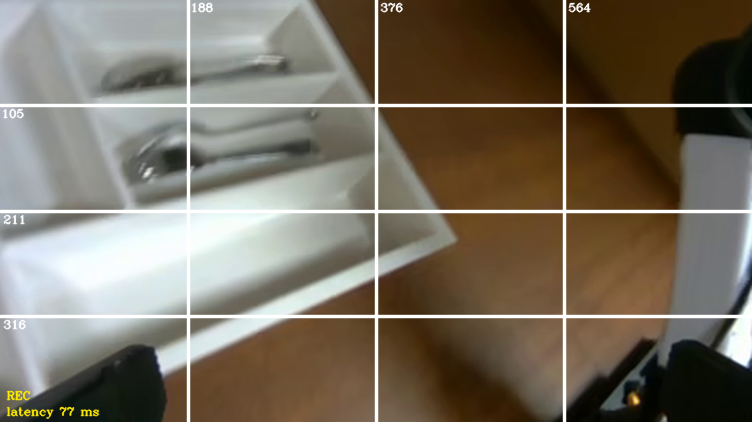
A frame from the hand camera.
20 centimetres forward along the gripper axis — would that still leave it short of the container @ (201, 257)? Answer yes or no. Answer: yes
